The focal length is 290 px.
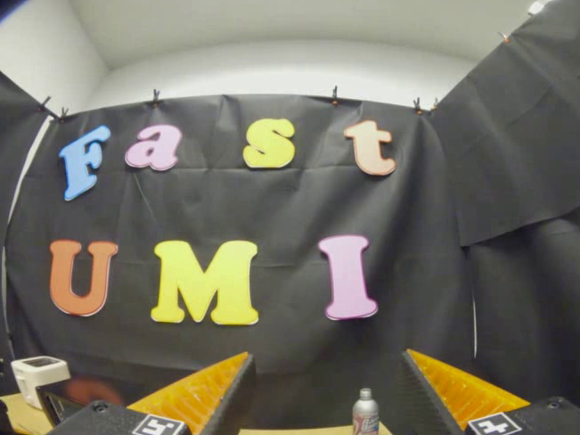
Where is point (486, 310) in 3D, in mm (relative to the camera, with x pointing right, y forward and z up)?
(602, 690, -315)

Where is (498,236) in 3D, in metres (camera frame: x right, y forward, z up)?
(0.624, 0.701, -0.051)

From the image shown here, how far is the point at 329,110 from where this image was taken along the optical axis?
123.5cm

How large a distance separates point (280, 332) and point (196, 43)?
219.1 centimetres

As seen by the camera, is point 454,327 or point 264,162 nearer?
point 454,327

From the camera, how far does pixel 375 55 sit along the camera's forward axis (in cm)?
158.3

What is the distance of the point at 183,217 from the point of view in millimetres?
963

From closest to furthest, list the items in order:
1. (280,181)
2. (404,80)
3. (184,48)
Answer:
(280,181) < (404,80) < (184,48)

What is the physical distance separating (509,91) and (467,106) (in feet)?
0.850

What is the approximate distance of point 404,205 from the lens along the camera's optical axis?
1.001 metres

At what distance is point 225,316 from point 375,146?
935 millimetres

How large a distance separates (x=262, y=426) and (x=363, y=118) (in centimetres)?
144.5

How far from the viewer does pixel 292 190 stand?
103.7cm

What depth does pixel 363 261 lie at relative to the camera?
0.918 metres

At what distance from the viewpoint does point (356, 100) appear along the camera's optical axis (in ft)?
4.218

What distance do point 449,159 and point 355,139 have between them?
0.407 m

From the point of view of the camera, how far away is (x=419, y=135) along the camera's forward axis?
3.826 feet

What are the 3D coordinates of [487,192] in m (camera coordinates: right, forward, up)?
(0.637, 0.777, 0.108)

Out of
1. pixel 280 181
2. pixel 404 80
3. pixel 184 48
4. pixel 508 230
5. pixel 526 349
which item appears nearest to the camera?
pixel 526 349

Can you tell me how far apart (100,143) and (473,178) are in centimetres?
154.0

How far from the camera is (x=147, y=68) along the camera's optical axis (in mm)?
1529

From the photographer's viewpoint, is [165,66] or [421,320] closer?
[421,320]

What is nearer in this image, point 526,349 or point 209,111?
point 526,349
